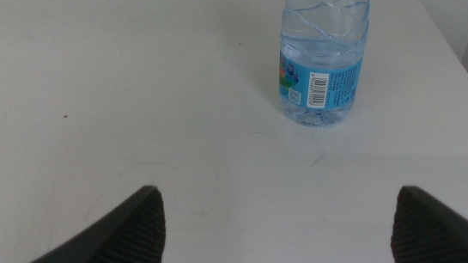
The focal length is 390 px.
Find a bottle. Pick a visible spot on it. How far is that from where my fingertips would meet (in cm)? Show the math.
Where the fingertips would meet: at (282, 211), depth ≈ 11.9 cm
Bottle: at (325, 13), depth ≈ 25.3 cm
Forward = object depth − fingertip depth = 25.3 − 11.9 = 13.4 cm
Right of the fingertips ≈ 3.5 cm
Down from the fingertips ≈ -9.3 cm
Distance = √(forward² + right² + down²) = √(13.4² + 3.5² + (-9.3)²) = 16.7 cm
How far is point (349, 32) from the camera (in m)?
0.261
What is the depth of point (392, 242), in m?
0.119
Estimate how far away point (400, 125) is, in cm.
32.3
